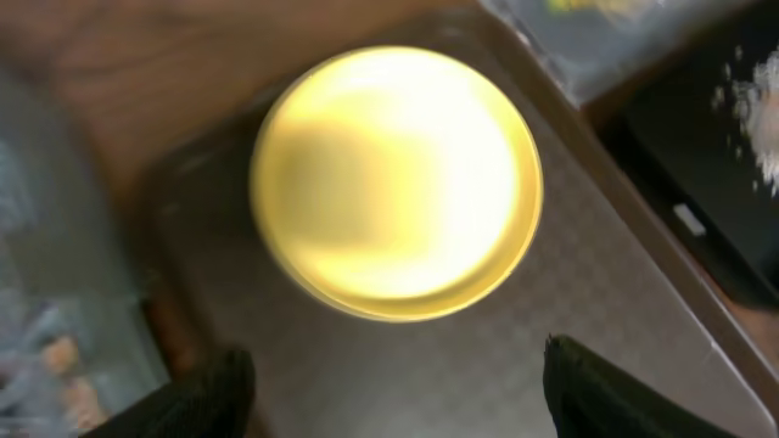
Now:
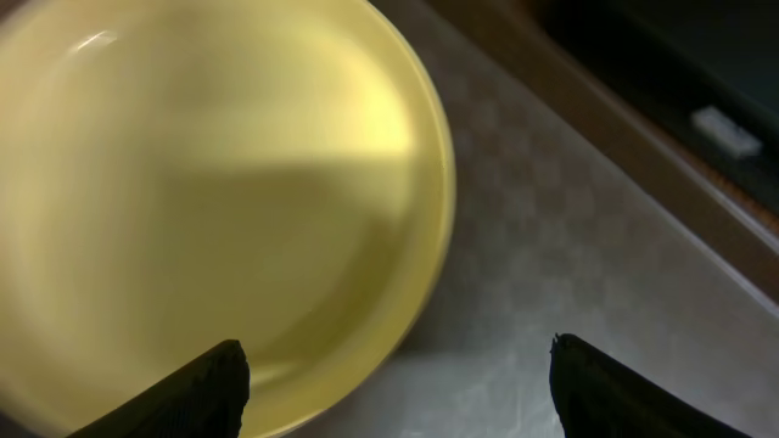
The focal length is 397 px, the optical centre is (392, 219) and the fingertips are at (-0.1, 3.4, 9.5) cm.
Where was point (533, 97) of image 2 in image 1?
[586, 174]
